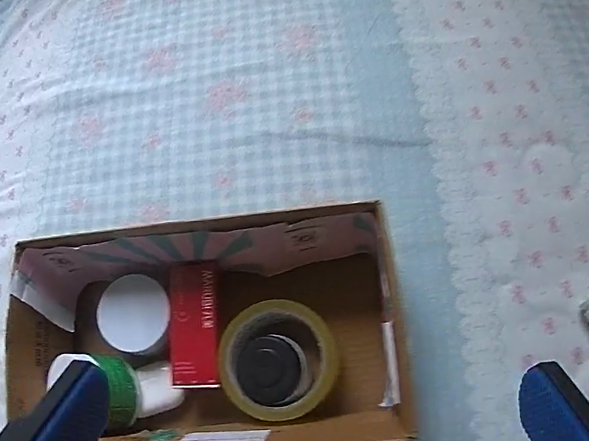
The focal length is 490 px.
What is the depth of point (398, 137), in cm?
45.5
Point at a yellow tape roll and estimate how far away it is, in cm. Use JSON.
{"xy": [284, 359], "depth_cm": 35.7}
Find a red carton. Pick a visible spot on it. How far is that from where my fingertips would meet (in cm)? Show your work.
Where the fingertips would meet: at (315, 363), depth ~ 12.9 cm
Red carton: at (197, 326), depth ~ 38.2 cm
Ahead = object depth - fingertip depth = 38.2 - 12.9 = 25.3 cm
Right of the fingertips ~ -9.4 cm
Down from the fingertips ~ 4.2 cm
Distance = sqrt(ahead**2 + right**2 + down**2) = sqrt(25.3**2 + (-9.4)**2 + 4.2**2) = 27.3 cm
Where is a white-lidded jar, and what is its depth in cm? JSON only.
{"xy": [131, 315], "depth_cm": 38.8}
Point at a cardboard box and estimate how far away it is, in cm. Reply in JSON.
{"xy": [410, 420], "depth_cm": 28.5}
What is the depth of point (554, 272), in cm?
39.4
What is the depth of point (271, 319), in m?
0.383
